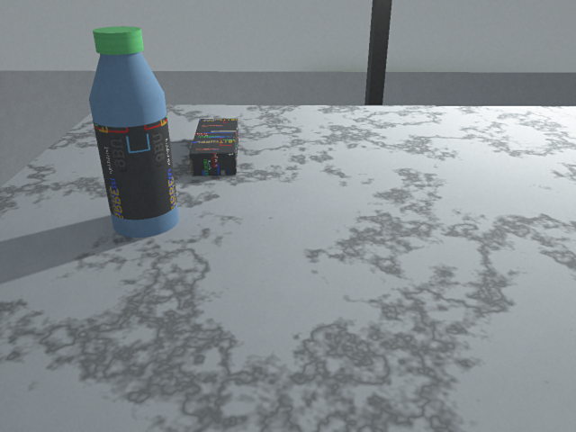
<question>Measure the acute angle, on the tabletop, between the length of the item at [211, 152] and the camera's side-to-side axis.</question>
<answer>86 deg.</answer>
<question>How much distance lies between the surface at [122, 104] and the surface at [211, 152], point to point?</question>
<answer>5.6 in.</answer>
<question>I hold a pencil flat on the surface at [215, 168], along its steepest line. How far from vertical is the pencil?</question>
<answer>0 deg.</answer>
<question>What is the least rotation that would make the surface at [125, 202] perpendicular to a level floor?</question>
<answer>0 deg.</answer>
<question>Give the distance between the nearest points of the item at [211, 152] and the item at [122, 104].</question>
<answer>2.5 in.</answer>
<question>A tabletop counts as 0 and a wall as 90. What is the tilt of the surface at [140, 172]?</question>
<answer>90 deg.</answer>
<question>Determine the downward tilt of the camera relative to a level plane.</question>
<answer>28 deg.</answer>
